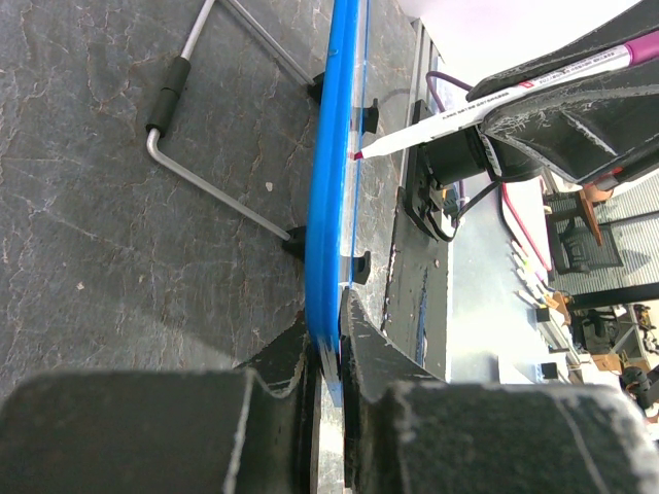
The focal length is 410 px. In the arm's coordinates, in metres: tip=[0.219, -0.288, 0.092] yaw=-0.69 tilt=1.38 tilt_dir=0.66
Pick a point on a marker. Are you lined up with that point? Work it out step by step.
Marker: pixel (639, 50)
Where the gripper would land if it went straight down: (195, 334)
Gap right in the picture ≈ 0.076 m
Gap up in the picture ≈ 0.106 m
Picture right, in the arm's axes = (cos(yaw), sin(yaw)) = (cos(-0.69), sin(-0.69)) = (0.771, -0.637)
Picture up, in the arm's axes = (-sin(yaw), cos(yaw)) = (0.637, 0.771)
Move = gap right * picture right + gap up * picture up = 0.076 * (0.771, -0.637) + 0.106 * (0.637, 0.771) = (0.126, 0.033) m
Target = tip + move = (0.219, -0.288) + (0.126, 0.033) = (0.345, -0.255) m
Distance to move = sqrt(0.126^2 + 0.033^2) = 0.130 m
Lined up (within 0.02 m)? 0.130 >= 0.02, so no
